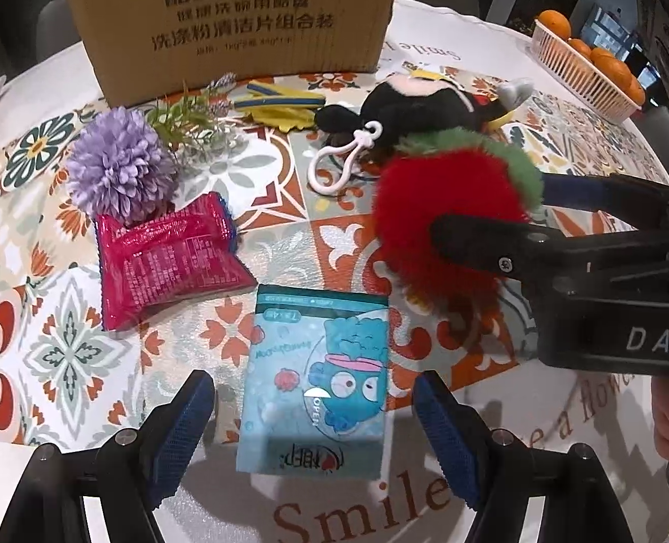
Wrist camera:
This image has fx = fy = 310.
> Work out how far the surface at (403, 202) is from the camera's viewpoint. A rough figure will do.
12 centimeters.
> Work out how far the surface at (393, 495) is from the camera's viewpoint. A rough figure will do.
11 centimeters.
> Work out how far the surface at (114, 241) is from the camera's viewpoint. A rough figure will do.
11 centimeters.
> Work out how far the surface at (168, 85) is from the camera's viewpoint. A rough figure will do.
19 centimeters.
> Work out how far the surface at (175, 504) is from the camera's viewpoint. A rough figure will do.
9 centimeters.
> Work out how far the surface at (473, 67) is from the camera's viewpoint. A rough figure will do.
29 centimeters.
